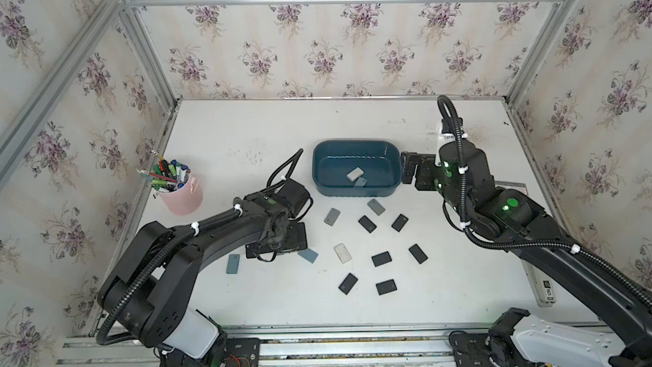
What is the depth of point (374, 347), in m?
0.760
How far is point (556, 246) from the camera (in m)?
0.481
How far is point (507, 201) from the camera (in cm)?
53.7
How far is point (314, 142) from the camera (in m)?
1.032
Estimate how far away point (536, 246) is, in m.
0.489
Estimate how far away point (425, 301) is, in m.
0.818
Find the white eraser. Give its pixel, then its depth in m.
(340, 250), 0.885 m
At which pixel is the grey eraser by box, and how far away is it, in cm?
(375, 207), 96.4 cm
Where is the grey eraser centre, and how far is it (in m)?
(332, 215), 0.948 m
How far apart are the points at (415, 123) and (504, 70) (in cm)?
35.2
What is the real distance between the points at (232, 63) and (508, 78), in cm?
91.3
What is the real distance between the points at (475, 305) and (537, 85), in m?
0.714
